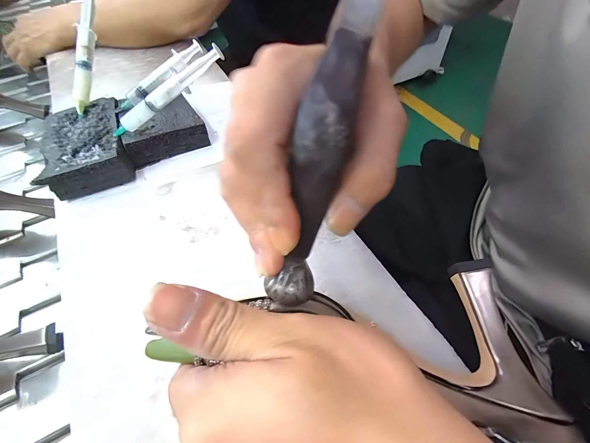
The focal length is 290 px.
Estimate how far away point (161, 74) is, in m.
0.343
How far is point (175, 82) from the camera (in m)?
0.287
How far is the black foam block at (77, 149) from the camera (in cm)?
33.2
